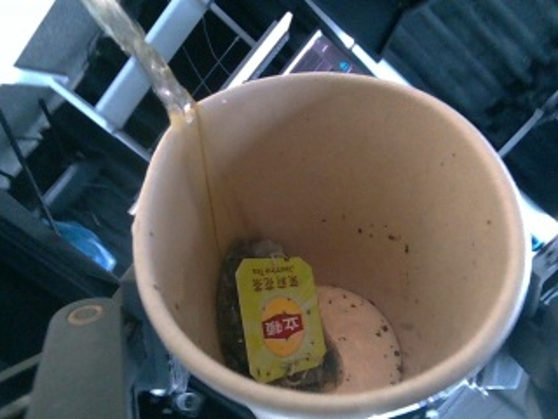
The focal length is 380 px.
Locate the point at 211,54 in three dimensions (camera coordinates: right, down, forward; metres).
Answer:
(-0.349, -0.803, 1.965)

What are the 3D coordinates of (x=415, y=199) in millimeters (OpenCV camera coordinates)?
(37, -3, 102)

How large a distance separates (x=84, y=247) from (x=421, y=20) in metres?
1.87

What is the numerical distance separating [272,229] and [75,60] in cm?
218.0

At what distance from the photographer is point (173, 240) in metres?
0.08

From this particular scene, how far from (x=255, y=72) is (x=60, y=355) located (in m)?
1.75

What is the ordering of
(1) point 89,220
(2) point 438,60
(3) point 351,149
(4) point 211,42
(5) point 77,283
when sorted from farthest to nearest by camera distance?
(1) point 89,220
(4) point 211,42
(2) point 438,60
(5) point 77,283
(3) point 351,149

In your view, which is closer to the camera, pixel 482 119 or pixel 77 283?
pixel 77 283

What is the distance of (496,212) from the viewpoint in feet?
0.24

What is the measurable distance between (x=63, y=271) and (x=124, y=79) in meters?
1.05

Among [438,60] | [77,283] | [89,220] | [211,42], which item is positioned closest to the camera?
[77,283]

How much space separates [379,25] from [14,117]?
1.72 metres

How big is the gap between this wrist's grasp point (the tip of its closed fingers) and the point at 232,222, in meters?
0.03

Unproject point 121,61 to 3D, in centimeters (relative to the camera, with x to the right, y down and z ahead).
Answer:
(-84.6, -79.1, 201.8)

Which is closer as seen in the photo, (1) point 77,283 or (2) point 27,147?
(1) point 77,283

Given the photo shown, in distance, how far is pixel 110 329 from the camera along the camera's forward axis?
66 mm

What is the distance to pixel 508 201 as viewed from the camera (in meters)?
0.07

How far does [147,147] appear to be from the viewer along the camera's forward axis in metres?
1.97

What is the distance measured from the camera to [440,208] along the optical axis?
0.09 meters

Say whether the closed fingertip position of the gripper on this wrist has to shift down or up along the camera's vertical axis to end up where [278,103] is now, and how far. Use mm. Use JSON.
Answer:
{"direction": "up", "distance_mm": 33}

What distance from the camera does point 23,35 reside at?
362 mm

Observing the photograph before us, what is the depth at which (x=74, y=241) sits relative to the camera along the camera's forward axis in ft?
5.60

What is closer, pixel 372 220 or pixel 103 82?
pixel 372 220

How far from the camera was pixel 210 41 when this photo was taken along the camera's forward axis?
6.351 ft

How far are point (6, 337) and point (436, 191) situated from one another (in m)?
1.33

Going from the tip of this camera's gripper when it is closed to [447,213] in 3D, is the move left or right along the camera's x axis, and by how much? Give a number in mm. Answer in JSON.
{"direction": "right", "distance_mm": 32}

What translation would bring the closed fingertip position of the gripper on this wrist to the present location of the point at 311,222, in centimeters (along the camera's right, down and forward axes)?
(0.4, -0.1, 3.3)
